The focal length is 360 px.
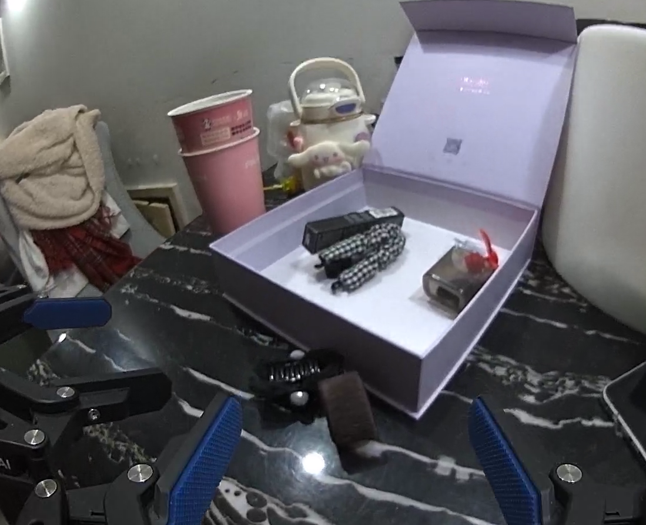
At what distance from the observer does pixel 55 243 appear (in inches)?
29.58

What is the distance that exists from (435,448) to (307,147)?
0.366 meters

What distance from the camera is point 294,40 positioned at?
634 millimetres

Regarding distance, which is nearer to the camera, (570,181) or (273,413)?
(273,413)

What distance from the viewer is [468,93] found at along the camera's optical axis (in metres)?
0.362

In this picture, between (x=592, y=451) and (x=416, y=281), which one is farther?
(x=416, y=281)

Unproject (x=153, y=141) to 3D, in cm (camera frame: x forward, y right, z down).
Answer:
(96.7, -51.3, -37.2)

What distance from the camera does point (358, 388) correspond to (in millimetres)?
194

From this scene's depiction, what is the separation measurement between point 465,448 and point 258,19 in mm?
804

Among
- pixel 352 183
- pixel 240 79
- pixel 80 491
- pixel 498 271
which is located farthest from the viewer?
pixel 240 79

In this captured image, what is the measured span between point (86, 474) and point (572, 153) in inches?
19.88

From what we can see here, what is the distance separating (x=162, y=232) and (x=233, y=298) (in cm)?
88.1

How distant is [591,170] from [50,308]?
0.419 meters

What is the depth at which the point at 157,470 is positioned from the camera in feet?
0.239

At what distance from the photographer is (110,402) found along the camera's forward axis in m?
0.110

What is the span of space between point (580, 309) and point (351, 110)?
33.0 cm

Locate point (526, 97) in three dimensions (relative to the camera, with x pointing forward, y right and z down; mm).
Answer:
(319, 213, -185)

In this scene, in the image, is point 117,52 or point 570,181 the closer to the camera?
point 570,181

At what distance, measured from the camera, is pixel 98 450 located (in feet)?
0.698

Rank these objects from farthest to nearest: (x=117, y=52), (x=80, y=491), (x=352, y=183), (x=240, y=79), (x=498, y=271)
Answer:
(x=117, y=52), (x=240, y=79), (x=352, y=183), (x=498, y=271), (x=80, y=491)

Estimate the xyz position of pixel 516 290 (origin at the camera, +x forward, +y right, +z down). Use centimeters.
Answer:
(29.9, 17.7, 2.3)

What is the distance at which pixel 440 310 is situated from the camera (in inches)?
11.35

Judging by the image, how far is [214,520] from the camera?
6.62 inches
